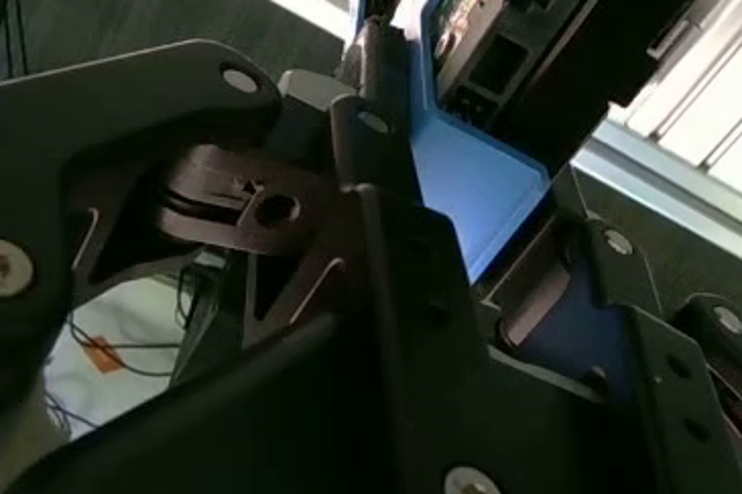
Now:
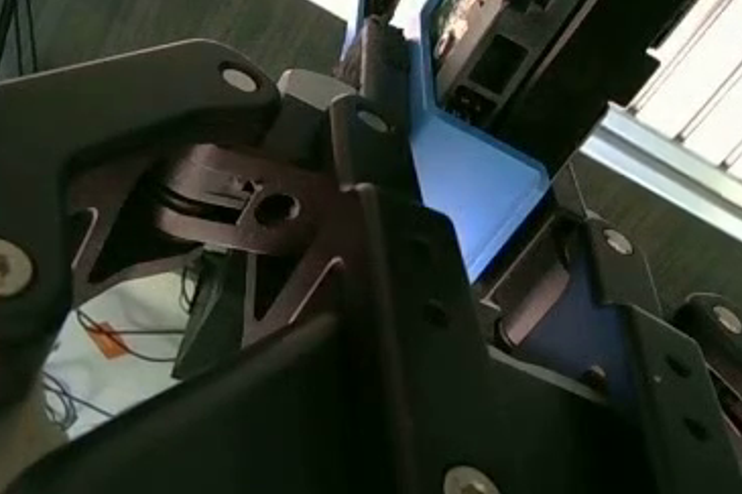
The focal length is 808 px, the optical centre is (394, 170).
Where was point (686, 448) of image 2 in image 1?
on the gripper
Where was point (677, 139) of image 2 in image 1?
[702, 166]
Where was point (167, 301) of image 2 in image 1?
[163, 315]
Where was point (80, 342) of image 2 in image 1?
[74, 357]
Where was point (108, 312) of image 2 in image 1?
[103, 326]
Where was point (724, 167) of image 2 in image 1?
out of view
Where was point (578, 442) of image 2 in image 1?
on the gripper
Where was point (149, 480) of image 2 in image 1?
on the gripper
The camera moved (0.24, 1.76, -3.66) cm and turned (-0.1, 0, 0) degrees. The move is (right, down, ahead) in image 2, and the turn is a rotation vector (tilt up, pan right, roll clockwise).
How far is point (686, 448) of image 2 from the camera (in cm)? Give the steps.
In image 1: it moves with the camera, so can't triangulate
Depth by eye ≈ 8.4 cm
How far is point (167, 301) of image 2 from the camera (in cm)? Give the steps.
In image 1: (163, 315)
Lens distortion: small
Without the rotation = (163, 315) rotated by (0.1, 0, 0) degrees = (163, 314)
Parallax in y = 314 - 301 = 13 px
Pixels from centre = 314 - 170 = 144 px
Depth = (focal length × move down - pixels from centre × move ahead) / parallax = (808 × 1.76 - 144 × (-3.66)) / 13 = (1422.08 - (-527.04)) / 13 = 1949.12 / 13 = 149.9 cm
